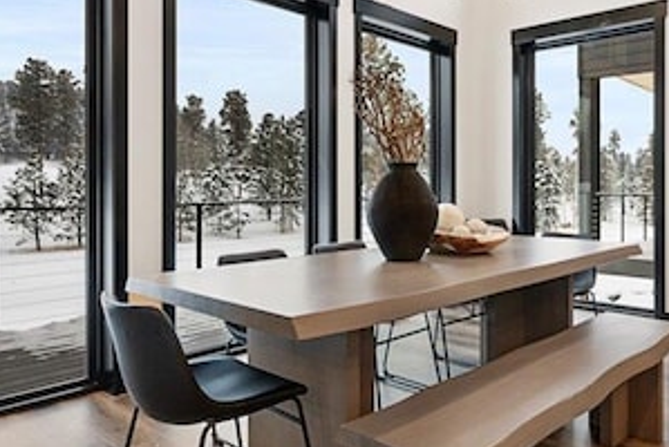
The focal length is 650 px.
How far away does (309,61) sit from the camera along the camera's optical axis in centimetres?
460

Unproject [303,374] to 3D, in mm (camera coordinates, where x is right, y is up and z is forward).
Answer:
(-96, -515, 2292)

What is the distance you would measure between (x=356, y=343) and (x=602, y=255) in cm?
139

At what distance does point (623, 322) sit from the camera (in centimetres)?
287

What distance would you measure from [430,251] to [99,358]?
185cm

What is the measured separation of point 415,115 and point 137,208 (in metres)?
1.72

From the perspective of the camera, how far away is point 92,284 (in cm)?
357

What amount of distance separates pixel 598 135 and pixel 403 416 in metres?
4.02

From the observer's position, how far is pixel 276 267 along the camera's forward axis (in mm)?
2608

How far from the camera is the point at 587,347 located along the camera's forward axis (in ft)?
8.25

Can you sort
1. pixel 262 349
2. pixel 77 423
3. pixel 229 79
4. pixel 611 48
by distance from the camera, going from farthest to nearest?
1. pixel 611 48
2. pixel 229 79
3. pixel 77 423
4. pixel 262 349

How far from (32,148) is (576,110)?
404 cm

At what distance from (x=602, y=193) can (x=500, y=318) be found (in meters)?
2.49

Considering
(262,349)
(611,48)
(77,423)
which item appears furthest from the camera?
(611,48)

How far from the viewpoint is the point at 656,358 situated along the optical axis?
8.27ft

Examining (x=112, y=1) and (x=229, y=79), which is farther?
(x=229, y=79)

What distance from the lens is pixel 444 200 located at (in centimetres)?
578

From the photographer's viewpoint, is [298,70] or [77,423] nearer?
[77,423]

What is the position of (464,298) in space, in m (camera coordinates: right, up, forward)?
(0.43, -0.24, 2.10)

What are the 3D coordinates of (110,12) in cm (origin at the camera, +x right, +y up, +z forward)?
(-115, 111, 343)

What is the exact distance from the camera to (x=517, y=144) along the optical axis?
5576 mm

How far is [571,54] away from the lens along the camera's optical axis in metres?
5.25

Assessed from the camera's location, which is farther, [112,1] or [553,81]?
[553,81]
